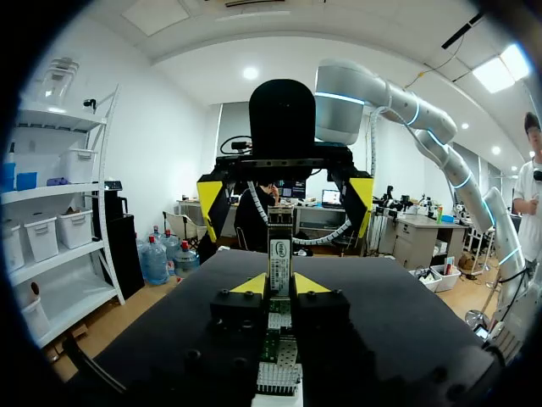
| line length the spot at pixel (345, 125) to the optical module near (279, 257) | 0.278 m |
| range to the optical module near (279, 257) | 0.107 m |
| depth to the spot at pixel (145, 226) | 1.717 m |
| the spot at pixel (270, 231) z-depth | 0.107 m |
